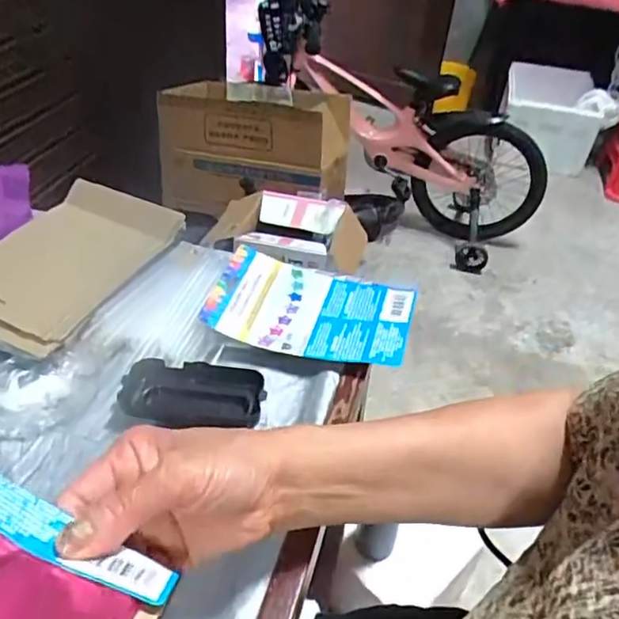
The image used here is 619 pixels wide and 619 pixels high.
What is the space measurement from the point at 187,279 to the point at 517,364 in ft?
4.195

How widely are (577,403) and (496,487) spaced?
0.252 ft

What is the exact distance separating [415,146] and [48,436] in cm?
182.1

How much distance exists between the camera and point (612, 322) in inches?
68.94

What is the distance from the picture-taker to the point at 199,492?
30.3 centimetres

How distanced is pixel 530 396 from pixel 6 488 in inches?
12.58

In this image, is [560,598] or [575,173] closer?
[560,598]

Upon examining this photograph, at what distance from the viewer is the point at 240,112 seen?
5.465 ft

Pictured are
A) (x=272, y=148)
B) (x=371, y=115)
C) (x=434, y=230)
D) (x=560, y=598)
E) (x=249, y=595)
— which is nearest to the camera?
(x=560, y=598)

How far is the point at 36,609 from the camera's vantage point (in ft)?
0.822

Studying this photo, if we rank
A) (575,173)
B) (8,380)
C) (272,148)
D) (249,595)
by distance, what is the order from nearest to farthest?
(249,595) → (8,380) → (272,148) → (575,173)

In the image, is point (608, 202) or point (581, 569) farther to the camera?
point (608, 202)

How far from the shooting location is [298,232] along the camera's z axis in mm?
1505

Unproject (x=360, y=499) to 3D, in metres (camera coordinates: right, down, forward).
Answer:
(0.031, 0.115, 0.358)

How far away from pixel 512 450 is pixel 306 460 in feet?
0.448

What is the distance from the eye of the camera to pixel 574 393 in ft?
1.308

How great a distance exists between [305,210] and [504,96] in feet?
4.923

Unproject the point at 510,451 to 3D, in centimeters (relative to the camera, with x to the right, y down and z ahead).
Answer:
(12.8, 9.0, 37.6)

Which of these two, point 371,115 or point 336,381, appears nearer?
point 336,381

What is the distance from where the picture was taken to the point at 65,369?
48.7 centimetres

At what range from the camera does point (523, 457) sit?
37.6cm

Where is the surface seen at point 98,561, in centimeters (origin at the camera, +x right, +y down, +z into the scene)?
(-10.1, 12.0, 28.2)

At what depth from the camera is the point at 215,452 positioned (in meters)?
0.321
